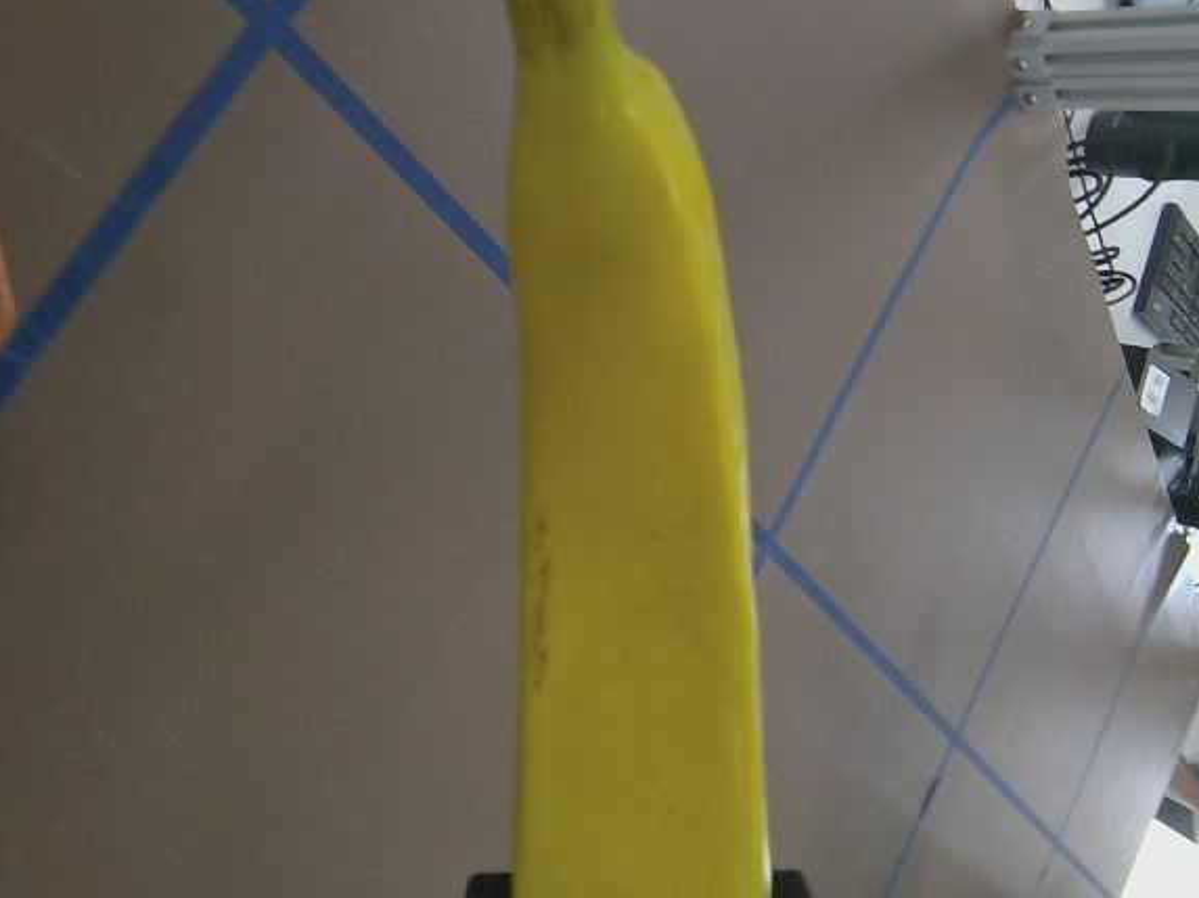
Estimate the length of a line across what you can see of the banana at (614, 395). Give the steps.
Physical size ~ 3.1 cm
Opposite edges: (521, 398), (741, 392)
Size in pixels = sqrt((741 - 521)**2 + (398 - 392)**2) = 220 px
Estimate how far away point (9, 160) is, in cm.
28.3
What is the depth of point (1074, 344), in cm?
82.9
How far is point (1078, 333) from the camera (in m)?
0.832
